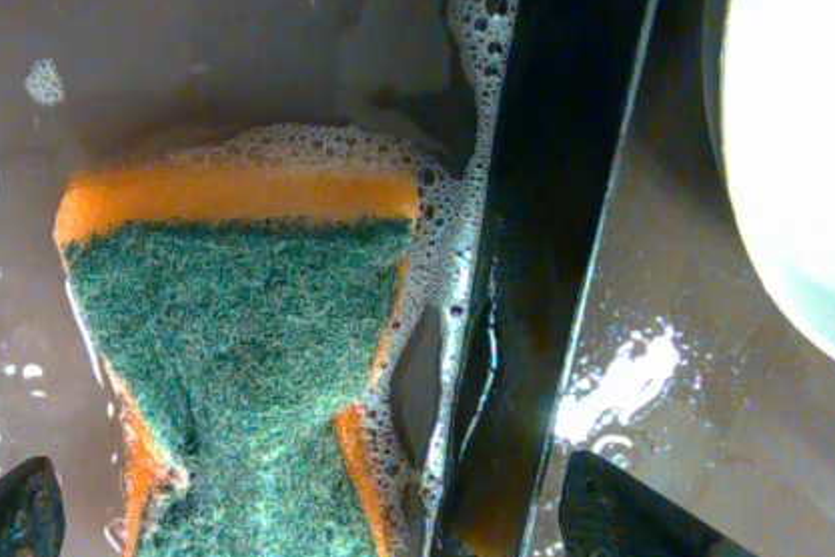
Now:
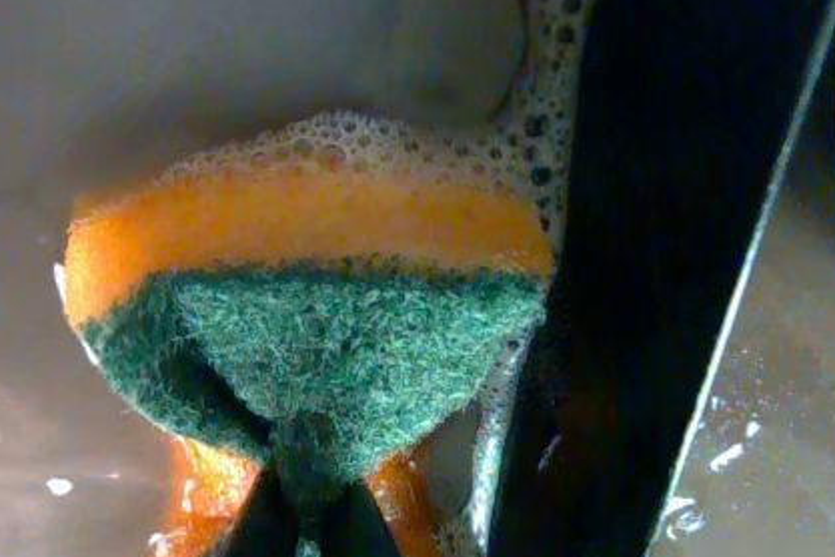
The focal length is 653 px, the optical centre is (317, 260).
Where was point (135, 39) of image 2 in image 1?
[167, 69]
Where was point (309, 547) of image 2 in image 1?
on the gripper
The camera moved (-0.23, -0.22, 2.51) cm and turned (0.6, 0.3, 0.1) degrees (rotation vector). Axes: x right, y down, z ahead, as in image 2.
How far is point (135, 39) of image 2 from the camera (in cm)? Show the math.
In image 1: (167, 69)
Lens distortion: small
With the camera's turn undone = (167, 69) rotated by (-0.6, -0.3, -0.1) degrees = (164, 76)
Disparity in y = 76 - 39 = 37 px
Pixels from centre = 76 - 260 = -184 px
Depth = (focal length * move down - pixels from centre * move ahead) / disparity = (653 * (-0.22) - (-184) * 2.51) / 37 = (-143.66 - (-461.84)) / 37 = 318.18 / 37 = 8.6 cm
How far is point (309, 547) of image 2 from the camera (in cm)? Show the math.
In image 1: it moves with the camera, so can't triangulate
Estimated depth ~ 6.8 cm
